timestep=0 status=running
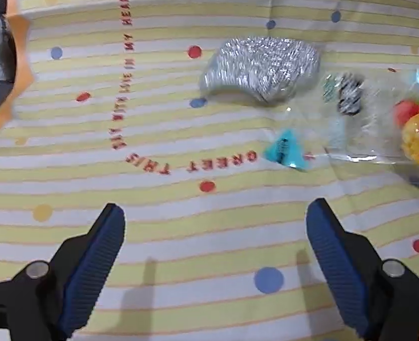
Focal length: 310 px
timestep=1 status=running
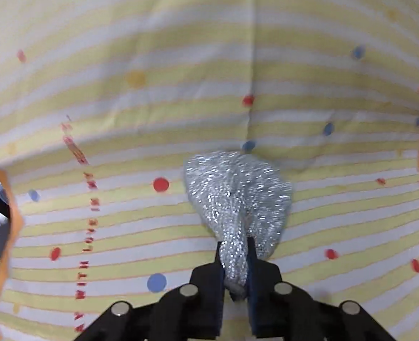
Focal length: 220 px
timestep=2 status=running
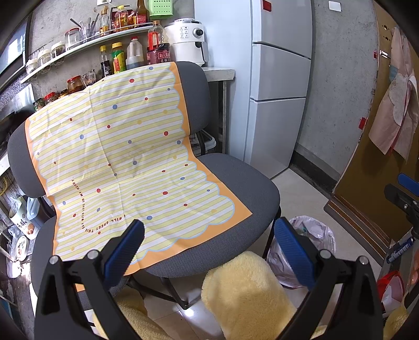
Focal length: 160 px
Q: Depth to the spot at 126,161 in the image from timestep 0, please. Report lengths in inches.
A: ~8.5 in
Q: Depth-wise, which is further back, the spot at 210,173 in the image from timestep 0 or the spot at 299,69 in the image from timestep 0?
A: The spot at 299,69 in the image from timestep 0
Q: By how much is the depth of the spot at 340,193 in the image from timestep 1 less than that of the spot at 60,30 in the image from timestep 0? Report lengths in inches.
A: 3.8 in
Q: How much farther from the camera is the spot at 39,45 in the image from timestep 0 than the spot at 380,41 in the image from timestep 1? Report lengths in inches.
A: 6.8 in
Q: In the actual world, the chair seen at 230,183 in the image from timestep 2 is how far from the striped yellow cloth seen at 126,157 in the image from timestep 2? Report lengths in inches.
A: ~13.4 in
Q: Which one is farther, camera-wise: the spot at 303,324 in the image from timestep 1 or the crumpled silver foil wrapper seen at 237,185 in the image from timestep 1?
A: The crumpled silver foil wrapper seen at 237,185 in the image from timestep 1
